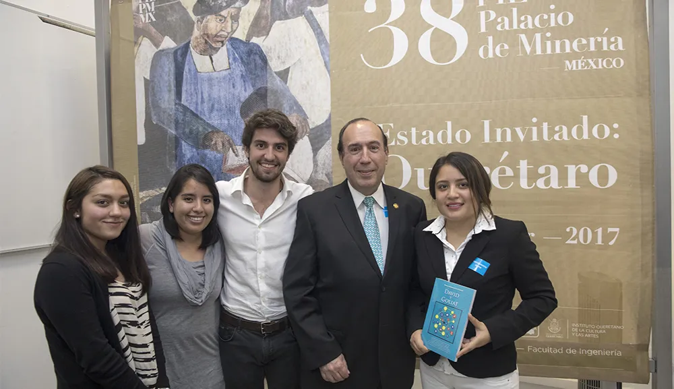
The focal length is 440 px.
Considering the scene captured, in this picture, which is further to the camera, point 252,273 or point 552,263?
point 552,263

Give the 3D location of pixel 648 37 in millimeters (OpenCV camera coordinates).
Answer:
(1689, -853, 2414)

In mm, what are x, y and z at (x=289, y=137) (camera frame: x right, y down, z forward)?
(-230, -277, 2152)

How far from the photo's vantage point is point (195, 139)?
303 centimetres

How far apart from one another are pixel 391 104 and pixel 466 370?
63.2 inches

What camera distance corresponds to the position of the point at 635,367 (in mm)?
2459

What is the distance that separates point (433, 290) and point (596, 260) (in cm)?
129

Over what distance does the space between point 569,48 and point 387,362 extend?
198 cm

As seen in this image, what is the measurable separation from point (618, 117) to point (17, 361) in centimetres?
420

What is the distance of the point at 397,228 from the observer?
1.96 meters

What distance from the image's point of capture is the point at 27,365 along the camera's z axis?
10.5 feet

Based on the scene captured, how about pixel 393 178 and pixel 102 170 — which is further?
pixel 393 178

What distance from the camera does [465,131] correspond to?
8.65 feet

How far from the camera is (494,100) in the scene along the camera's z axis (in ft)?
8.51

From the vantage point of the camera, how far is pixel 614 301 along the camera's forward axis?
2.46 m

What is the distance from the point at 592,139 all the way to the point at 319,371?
1.93m

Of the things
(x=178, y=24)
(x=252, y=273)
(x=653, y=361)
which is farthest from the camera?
(x=178, y=24)

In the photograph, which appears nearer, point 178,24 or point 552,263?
point 552,263

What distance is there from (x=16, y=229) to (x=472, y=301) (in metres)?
3.11

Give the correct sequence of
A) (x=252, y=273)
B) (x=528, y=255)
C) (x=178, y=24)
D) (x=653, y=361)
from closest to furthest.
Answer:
(x=528, y=255) < (x=252, y=273) < (x=653, y=361) < (x=178, y=24)

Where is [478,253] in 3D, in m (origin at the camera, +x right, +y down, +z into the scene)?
(0.55, 0.23, 1.74)

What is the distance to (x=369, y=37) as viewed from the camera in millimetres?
2754

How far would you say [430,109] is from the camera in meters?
2.69
